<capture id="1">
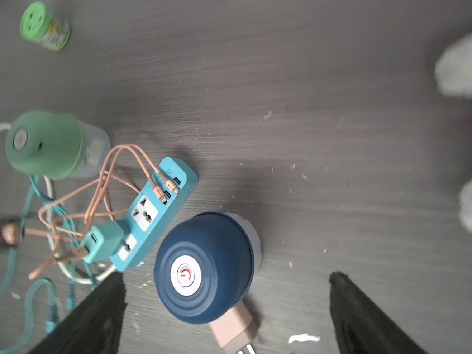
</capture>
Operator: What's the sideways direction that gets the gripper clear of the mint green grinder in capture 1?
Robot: right
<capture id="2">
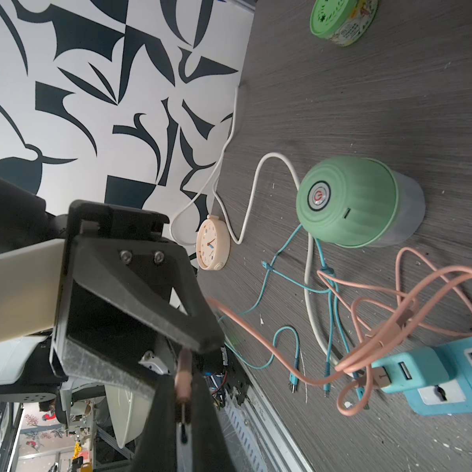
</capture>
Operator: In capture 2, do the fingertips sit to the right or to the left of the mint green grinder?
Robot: left
